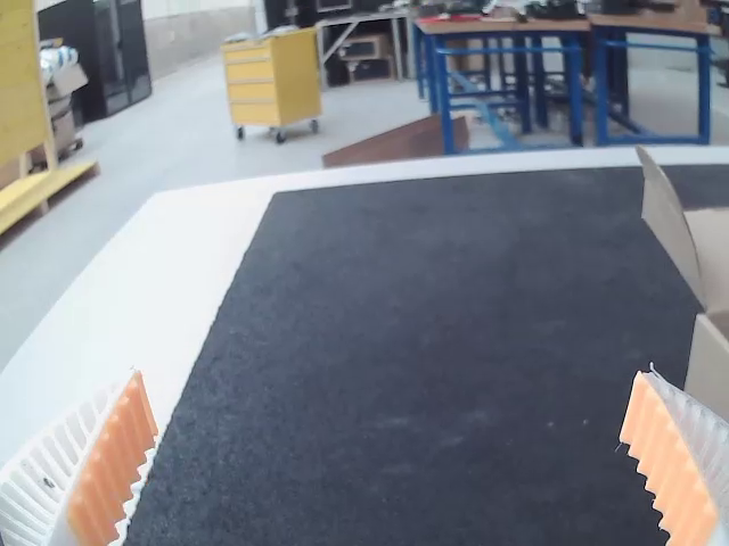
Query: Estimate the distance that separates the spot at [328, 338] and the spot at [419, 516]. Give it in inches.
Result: 9.1 inches
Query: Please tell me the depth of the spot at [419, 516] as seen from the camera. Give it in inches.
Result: 13.9 inches
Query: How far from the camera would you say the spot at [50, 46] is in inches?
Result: 209.2 inches
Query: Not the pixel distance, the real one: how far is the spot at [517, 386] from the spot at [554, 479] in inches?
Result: 4.2 inches
